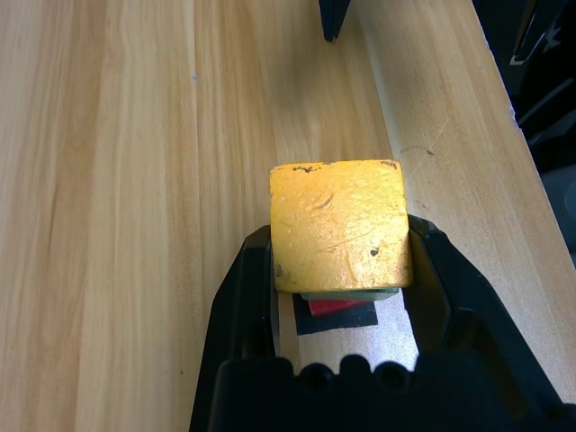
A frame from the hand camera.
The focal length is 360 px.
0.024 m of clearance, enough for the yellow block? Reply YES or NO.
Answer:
NO
